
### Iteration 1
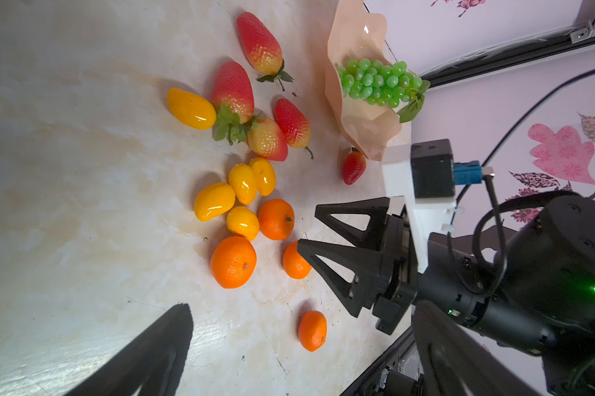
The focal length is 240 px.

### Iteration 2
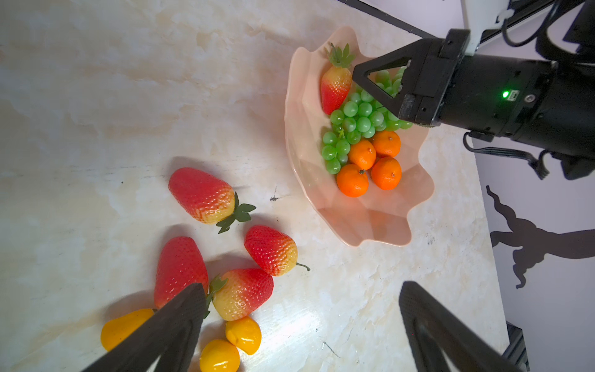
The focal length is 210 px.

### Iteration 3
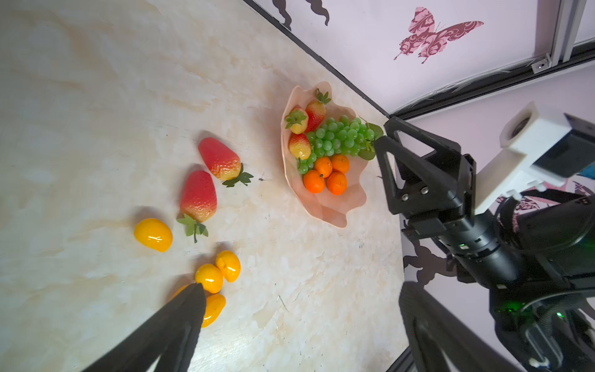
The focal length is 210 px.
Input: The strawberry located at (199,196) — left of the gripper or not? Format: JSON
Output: {"value": true}
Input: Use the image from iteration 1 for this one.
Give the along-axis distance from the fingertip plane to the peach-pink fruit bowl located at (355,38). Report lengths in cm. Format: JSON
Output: {"value_cm": 41.2}
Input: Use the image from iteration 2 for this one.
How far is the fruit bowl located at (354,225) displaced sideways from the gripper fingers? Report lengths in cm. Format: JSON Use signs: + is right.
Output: {"right_cm": 6.5}
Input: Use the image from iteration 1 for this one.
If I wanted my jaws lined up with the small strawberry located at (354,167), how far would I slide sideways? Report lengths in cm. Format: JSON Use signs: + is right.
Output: {"right_cm": 9.2}
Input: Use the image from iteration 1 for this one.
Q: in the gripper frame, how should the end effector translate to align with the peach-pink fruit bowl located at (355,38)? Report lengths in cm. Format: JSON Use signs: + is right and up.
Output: {"right_cm": 10.0, "up_cm": 11.7}
